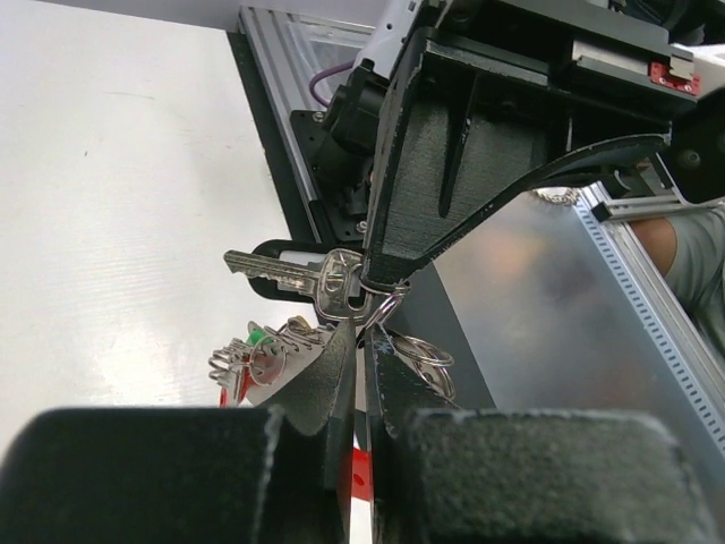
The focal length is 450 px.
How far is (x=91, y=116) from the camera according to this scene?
453 mm

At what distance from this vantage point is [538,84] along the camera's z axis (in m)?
0.15

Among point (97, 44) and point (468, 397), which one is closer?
point (468, 397)

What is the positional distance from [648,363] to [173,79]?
0.73m

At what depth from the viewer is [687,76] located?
0.495ft

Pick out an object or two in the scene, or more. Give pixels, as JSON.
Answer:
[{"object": "keys", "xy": [282, 269]}, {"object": "thin keyring", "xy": [382, 313]}]

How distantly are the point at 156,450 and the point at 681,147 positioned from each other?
0.23 metres

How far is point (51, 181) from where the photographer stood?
40.3 centimetres

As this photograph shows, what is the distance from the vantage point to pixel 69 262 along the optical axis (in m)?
0.38

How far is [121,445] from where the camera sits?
3.3 cm

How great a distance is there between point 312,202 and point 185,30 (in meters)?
0.30

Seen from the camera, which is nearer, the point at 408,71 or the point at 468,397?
the point at 408,71

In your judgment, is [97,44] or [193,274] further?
[97,44]

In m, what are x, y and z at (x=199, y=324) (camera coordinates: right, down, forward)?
(-0.147, 0.041, 0.396)

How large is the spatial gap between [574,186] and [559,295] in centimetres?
45.7

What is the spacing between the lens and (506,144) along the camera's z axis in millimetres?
160

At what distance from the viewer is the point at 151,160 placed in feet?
1.50

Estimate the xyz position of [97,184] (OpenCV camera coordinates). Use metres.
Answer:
(-0.255, -0.090, 0.421)
